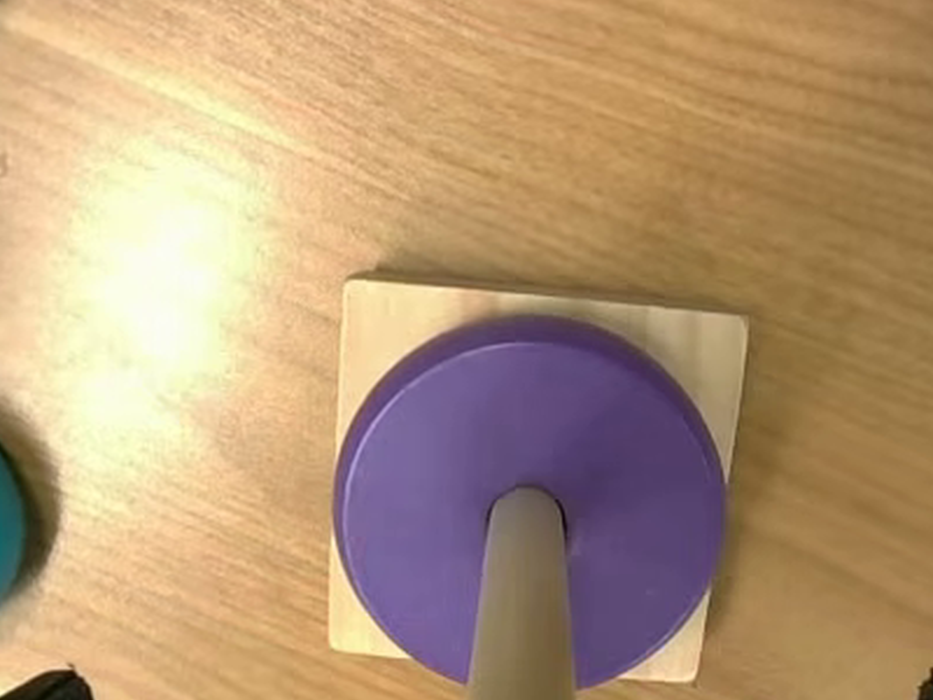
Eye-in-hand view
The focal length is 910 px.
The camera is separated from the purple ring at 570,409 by 17 cm.
